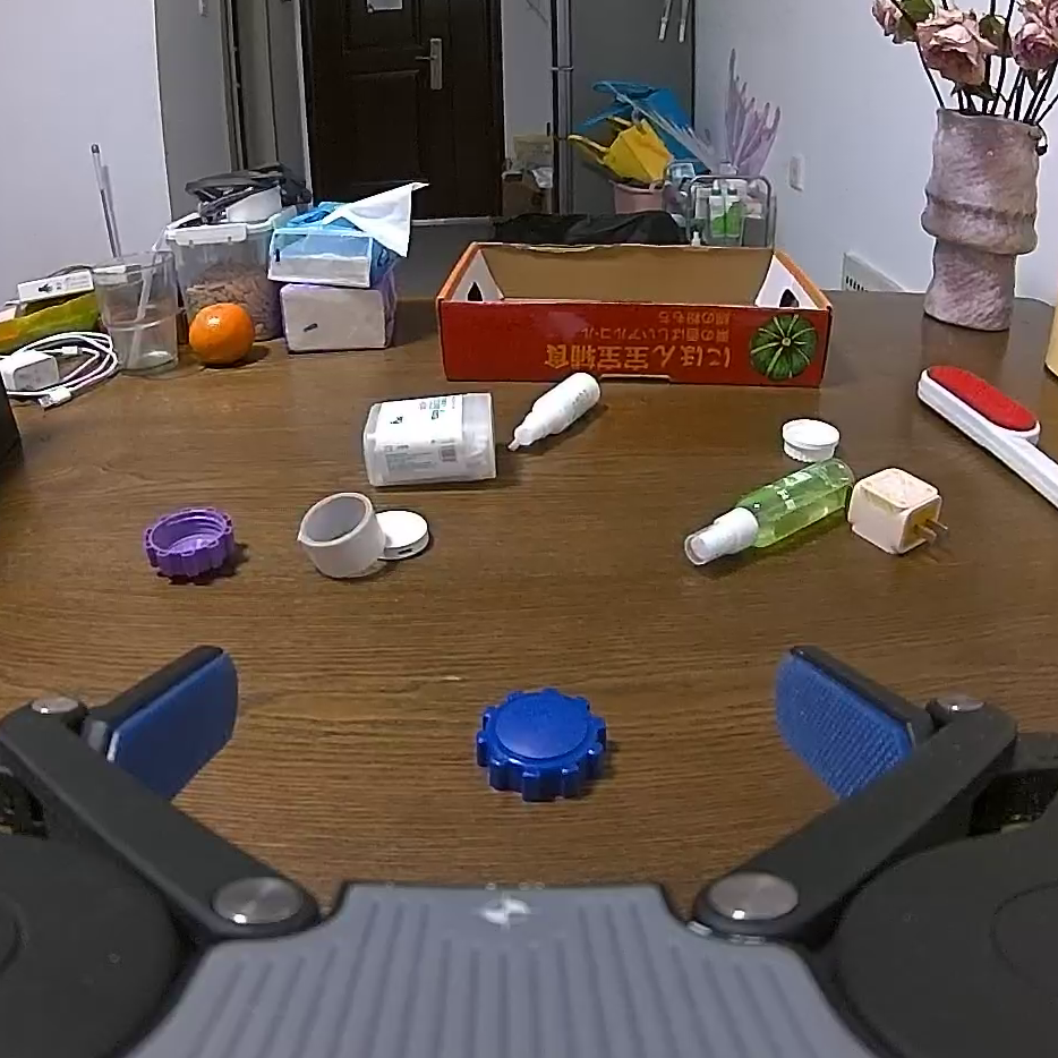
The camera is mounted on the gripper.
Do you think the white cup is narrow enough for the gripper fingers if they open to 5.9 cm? Yes.
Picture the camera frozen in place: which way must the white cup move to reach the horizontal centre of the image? Right.
